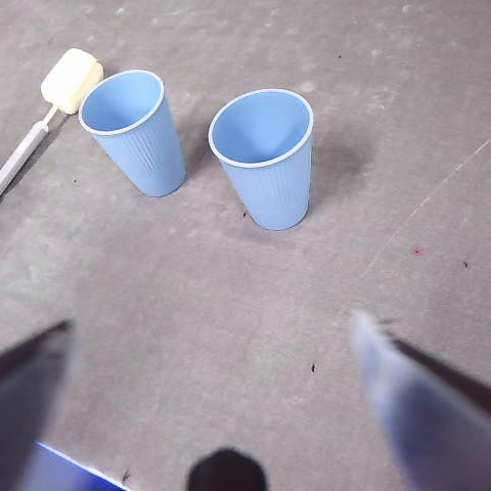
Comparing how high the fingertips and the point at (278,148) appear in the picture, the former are lower.
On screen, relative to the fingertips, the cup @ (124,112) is higher.
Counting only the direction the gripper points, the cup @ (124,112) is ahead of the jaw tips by 0.367 m.
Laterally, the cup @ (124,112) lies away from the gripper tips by 0.095 m left.
